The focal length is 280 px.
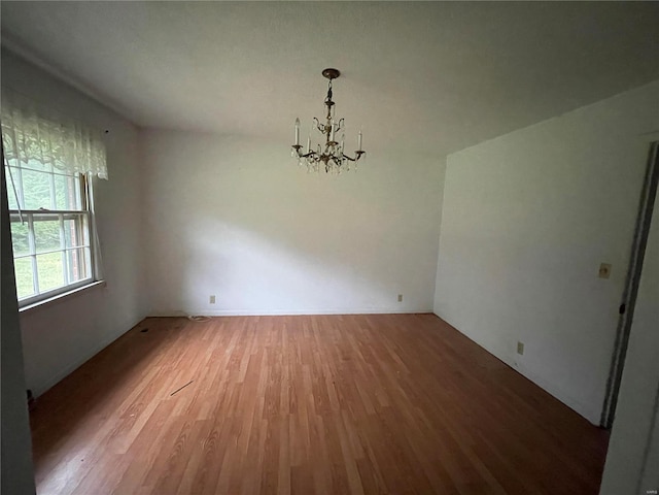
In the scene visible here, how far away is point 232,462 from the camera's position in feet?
5.35

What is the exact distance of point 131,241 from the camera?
3289 mm

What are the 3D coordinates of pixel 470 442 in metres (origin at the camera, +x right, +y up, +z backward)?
(0.91, -1.27, -1.83)

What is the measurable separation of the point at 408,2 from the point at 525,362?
293 centimetres

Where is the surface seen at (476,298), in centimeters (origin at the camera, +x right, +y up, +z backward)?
(172, -60, -329)

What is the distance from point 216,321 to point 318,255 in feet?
5.17

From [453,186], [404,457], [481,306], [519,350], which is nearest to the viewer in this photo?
[404,457]

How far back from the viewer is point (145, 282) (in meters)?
3.59

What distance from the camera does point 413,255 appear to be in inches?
161

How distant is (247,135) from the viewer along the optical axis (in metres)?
3.50

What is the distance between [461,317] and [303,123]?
2.96 meters

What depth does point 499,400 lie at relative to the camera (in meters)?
2.27

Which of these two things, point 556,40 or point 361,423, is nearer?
point 556,40

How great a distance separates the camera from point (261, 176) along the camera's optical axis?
3.64 meters

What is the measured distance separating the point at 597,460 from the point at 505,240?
5.86 ft

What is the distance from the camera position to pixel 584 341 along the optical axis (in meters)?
2.12

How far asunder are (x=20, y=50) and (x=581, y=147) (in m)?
3.88

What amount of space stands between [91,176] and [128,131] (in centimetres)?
88

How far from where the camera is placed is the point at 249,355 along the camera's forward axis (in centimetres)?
285

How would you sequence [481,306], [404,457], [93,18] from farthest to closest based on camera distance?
[481,306]
[404,457]
[93,18]

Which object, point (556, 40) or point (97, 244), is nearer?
point (556, 40)

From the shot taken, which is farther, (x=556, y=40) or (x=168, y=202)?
(x=168, y=202)

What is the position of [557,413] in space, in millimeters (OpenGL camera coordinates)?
(1732, -1255, -2141)
